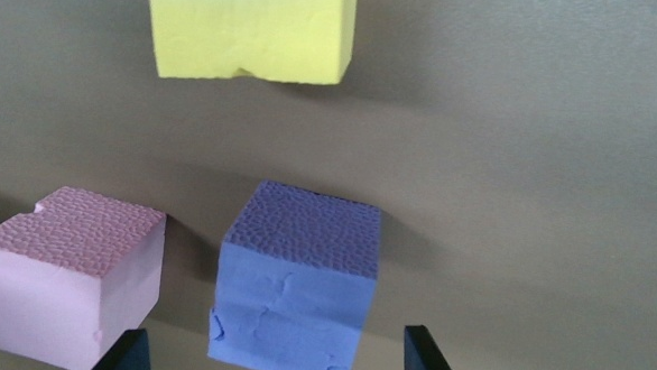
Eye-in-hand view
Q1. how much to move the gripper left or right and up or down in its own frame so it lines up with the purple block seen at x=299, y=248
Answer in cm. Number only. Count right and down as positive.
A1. [0.8, -3.1]

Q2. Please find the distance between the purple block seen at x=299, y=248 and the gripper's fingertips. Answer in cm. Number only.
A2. 3.3

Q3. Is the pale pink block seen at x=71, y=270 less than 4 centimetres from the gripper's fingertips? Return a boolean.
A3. False

